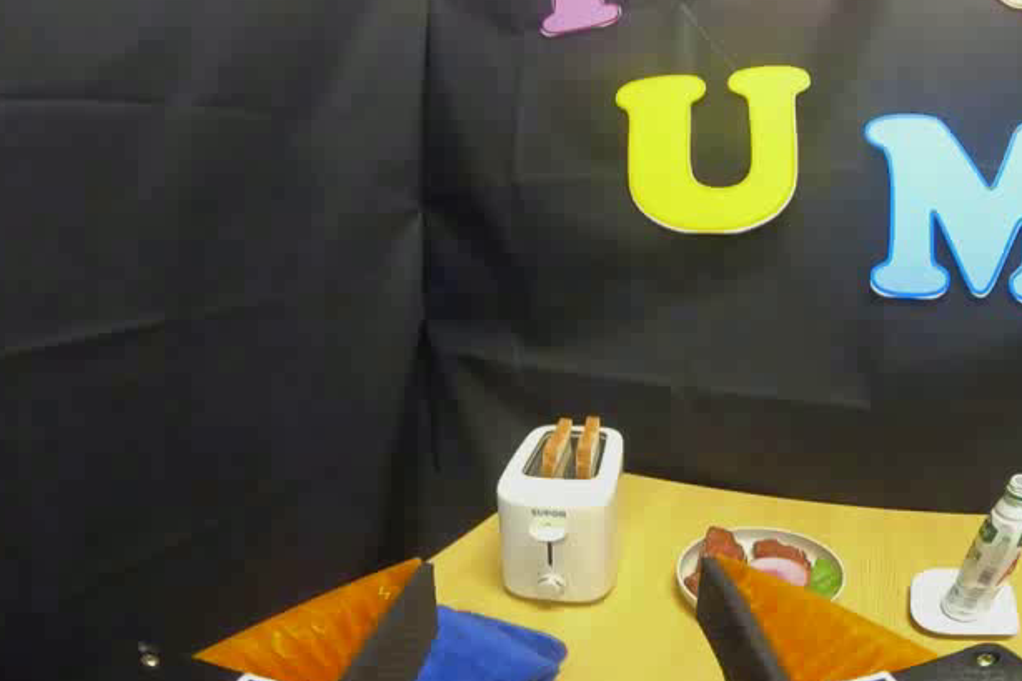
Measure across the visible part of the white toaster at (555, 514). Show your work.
Physical size ≈ 11.3 cm
Opposite edges: (500, 514), (615, 514)
Size in pixels = 615 - 500 = 115 px
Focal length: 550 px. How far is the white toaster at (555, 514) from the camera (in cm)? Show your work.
Distance = focal length · physical size / size in pixels = 550 · 11.3 / 115 = 54.0 cm
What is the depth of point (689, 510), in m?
0.737
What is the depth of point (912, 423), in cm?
68.2
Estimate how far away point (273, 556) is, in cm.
89.2
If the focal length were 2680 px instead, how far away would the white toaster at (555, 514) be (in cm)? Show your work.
Distance = focal length · physical size / size in pixels = 2680 · 11.3 / 115 = 263.3 cm
